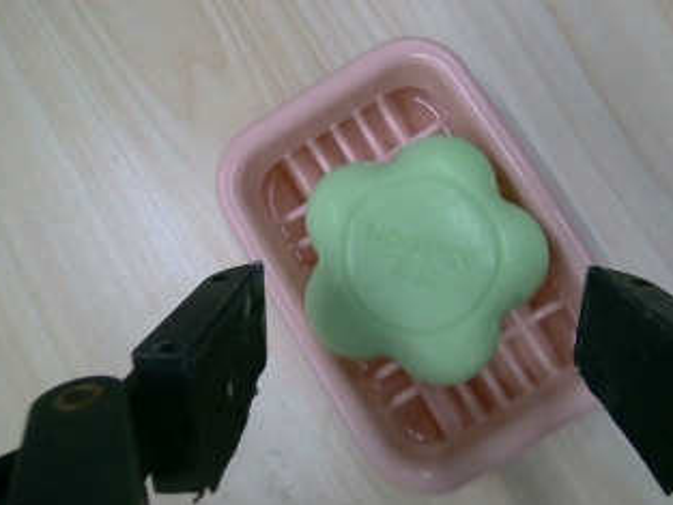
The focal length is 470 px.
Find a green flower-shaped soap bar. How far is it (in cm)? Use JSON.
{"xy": [431, 250], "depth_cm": 11.6}
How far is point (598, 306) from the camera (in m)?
0.09
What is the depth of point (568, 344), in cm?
14.5
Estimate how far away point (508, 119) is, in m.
0.17
